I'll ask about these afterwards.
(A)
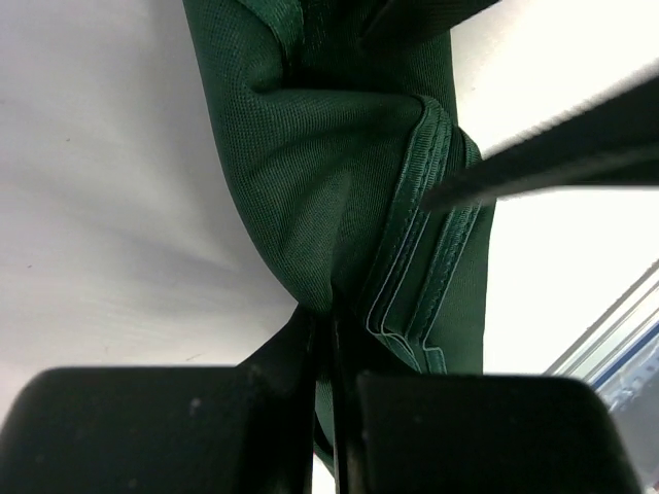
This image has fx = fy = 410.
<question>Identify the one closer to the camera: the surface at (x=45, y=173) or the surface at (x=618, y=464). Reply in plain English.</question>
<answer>The surface at (x=618, y=464) is closer to the camera.</answer>
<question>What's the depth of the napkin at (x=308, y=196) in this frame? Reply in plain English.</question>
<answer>It's about 4.4 inches away.</answer>
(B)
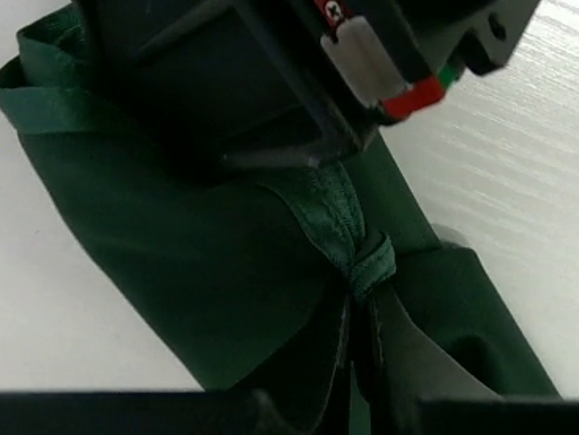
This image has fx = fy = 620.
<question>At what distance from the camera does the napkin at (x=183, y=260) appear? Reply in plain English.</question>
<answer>I'd estimate 5.6 inches.</answer>
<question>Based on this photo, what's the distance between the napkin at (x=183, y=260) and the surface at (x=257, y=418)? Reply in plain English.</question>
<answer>4.3 inches or so.</answer>
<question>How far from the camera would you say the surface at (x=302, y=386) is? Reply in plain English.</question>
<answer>The camera is 3.3 inches from the surface at (x=302, y=386).</answer>
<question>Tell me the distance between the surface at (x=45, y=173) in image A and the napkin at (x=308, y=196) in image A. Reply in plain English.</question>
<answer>That's roughly 2.6 inches.</answer>
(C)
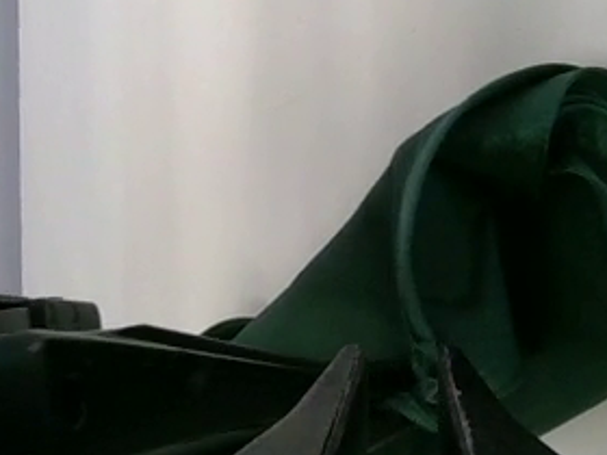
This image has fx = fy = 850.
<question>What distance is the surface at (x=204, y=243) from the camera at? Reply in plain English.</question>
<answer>14.1 inches from the camera.</answer>
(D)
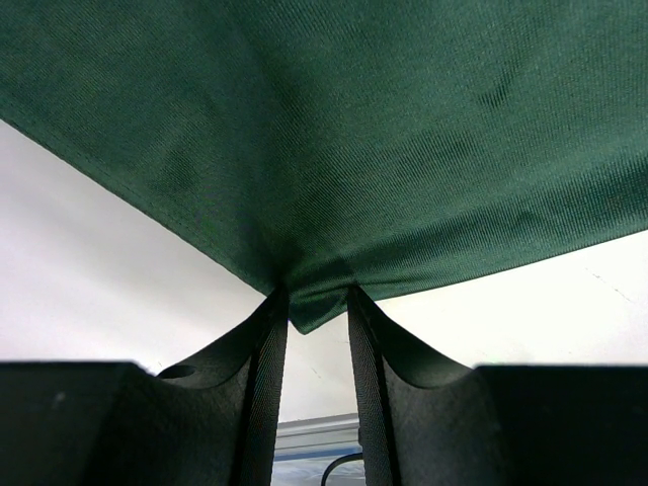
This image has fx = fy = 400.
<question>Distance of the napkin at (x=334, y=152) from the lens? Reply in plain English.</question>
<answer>Around 4.2 inches.</answer>
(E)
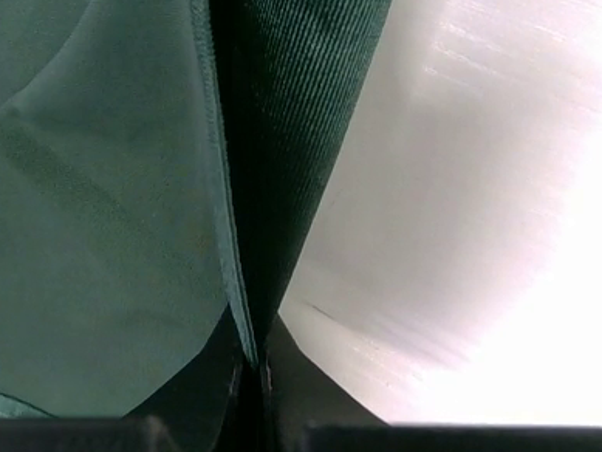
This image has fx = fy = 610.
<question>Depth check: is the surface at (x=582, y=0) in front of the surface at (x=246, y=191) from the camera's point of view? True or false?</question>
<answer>true</answer>
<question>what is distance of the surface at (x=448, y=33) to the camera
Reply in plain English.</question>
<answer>Approximately 4.5 inches.</answer>
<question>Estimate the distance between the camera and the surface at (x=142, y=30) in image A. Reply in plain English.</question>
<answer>I'd estimate 3.6 inches.</answer>
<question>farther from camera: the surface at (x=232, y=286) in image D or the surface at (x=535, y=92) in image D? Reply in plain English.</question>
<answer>I'd go with the surface at (x=232, y=286) in image D.</answer>
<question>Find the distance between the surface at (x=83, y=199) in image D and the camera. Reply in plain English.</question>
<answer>It's 4.7 inches away.</answer>
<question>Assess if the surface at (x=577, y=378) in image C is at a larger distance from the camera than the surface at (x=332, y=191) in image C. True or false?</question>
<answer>false</answer>
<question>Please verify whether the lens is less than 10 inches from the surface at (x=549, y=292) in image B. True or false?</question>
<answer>true</answer>
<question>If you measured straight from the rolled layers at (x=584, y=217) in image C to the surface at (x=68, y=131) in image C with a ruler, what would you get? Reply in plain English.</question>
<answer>16.4 inches or so.</answer>
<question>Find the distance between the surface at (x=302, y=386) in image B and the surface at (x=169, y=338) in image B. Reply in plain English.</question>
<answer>Estimated: 3.1 inches.</answer>
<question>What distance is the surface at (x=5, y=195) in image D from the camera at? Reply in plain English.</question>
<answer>The depth is 4.8 inches.</answer>
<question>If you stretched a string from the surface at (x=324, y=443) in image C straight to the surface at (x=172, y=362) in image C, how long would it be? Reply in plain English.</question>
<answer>Best guess: 2.3 inches.</answer>
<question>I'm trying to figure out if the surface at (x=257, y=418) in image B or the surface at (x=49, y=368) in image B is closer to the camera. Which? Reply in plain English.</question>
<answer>That would be the surface at (x=257, y=418) in image B.</answer>
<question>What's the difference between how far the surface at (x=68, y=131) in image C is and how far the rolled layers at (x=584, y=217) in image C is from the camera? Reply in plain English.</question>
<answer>Roughly 14.4 inches.</answer>
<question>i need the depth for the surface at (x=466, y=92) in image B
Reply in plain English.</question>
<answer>Roughly 5.6 inches.</answer>
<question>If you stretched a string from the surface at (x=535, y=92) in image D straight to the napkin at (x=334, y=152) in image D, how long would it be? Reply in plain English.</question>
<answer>My estimate is 1.9 inches.</answer>
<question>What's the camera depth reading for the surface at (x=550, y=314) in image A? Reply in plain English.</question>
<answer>Depth: 8.9 inches.</answer>
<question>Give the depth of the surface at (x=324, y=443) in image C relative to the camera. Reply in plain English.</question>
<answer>Estimated at 4.0 inches.</answer>
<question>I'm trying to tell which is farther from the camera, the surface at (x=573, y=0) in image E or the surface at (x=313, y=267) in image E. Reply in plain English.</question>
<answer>The surface at (x=313, y=267) in image E, I'd say.</answer>
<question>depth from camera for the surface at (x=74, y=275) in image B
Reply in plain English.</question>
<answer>7.1 inches or so.</answer>
